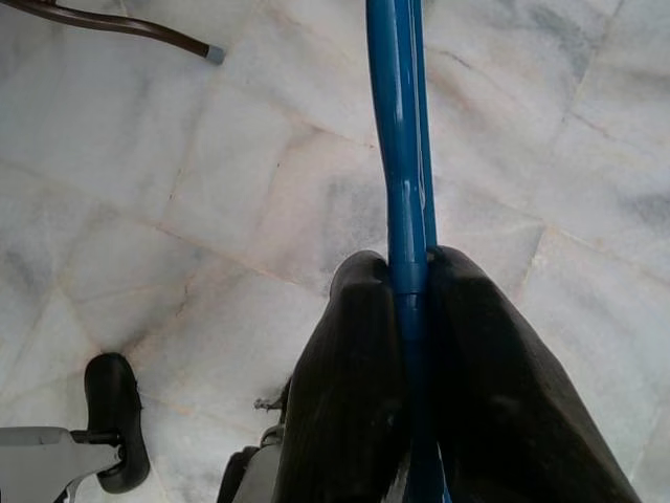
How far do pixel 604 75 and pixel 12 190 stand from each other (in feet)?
3.22

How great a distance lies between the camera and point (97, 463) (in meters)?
0.52

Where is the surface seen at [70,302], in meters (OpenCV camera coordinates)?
(-0.407, 0.084, 0.649)

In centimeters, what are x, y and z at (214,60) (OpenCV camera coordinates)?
(-19.9, -30.5, 69.1)

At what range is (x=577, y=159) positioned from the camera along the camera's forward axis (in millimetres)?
693

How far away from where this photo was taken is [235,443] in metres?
0.63

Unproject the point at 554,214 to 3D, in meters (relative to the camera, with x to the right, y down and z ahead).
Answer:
(0.349, -0.053, 0.681)

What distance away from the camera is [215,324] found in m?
0.65

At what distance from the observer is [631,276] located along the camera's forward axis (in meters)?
0.68

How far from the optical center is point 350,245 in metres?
0.67

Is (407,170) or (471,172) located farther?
(471,172)

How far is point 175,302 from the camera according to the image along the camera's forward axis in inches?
25.63

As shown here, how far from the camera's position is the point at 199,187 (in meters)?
0.67

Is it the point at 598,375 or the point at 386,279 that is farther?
the point at 598,375

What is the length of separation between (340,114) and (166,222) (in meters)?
0.33

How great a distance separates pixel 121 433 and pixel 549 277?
2.206ft

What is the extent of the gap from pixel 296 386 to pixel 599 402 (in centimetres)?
75.2

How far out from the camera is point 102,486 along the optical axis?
1.939 ft

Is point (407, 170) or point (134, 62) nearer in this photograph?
point (407, 170)

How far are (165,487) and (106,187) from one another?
46.4 centimetres

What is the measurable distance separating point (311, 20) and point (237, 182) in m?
0.30
